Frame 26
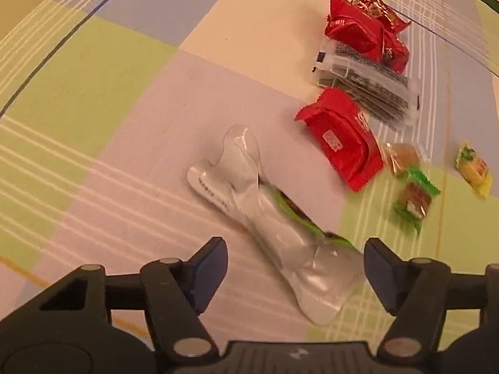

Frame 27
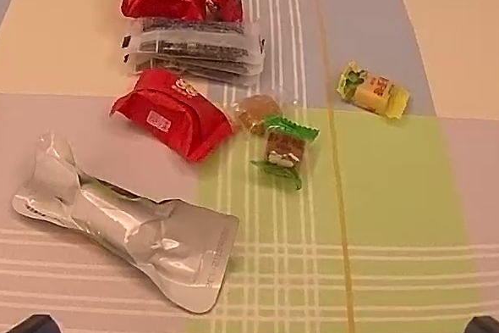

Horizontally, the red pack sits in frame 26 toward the right.
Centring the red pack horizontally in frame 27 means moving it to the right.
